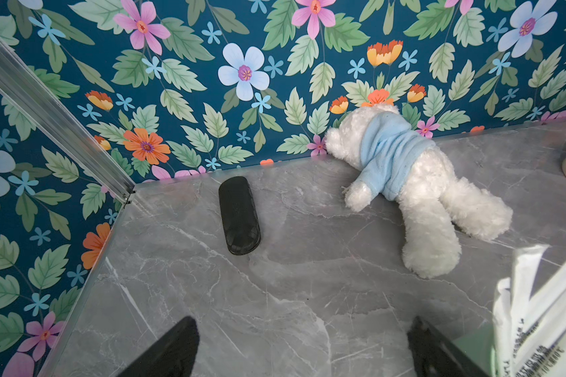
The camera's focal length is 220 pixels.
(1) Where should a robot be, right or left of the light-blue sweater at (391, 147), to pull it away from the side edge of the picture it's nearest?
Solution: left
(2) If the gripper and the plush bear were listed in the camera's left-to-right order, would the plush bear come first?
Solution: no
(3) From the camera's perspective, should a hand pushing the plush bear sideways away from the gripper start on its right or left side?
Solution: left
